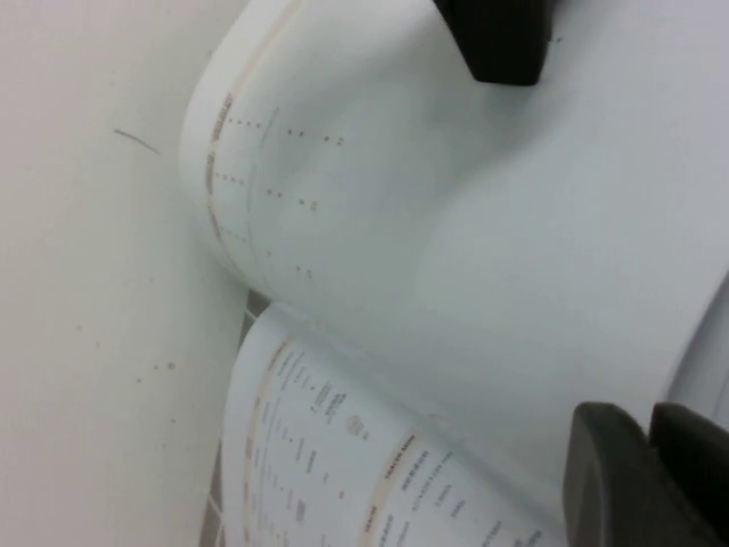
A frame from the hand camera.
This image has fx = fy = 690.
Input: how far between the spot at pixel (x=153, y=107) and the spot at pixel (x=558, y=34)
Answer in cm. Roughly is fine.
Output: approx 26 cm
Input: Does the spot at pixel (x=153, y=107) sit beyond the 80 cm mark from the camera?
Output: No.
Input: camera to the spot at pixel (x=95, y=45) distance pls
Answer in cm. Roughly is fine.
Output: I'd estimate 36 cm.
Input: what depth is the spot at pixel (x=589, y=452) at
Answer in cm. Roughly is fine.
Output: Its depth is about 10 cm.
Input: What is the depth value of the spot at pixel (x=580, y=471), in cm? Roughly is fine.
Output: Somewhere near 10 cm.
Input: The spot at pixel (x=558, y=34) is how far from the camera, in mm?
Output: About 197 mm from the camera.
